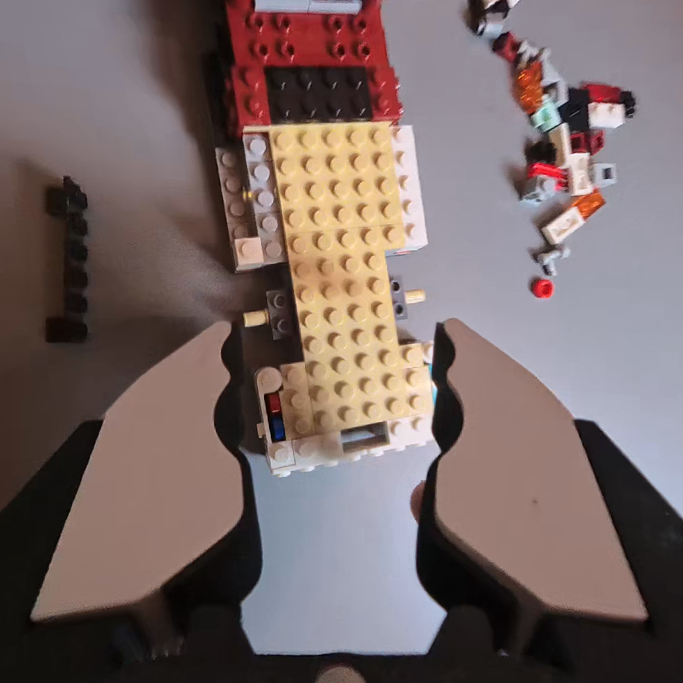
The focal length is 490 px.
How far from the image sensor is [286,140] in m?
0.153

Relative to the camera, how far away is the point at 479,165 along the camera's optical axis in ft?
0.637

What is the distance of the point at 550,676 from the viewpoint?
0.050 metres

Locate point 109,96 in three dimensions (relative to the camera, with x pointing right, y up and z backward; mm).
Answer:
(-75, 78, -159)

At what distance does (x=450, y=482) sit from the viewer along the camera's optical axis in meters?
0.078

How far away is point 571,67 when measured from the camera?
20.6cm

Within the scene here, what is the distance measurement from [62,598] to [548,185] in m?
0.196

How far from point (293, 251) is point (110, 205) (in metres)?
0.062

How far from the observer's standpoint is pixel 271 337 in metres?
0.172

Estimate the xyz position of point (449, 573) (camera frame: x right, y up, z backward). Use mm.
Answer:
(16, -35, -71)

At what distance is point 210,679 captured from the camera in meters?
0.049

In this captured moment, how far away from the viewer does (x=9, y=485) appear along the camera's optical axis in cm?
14.9

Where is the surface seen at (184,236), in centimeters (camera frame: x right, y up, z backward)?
(-5.3, 3.5, -16.4)

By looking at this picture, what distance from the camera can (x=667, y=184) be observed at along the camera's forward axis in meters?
0.219
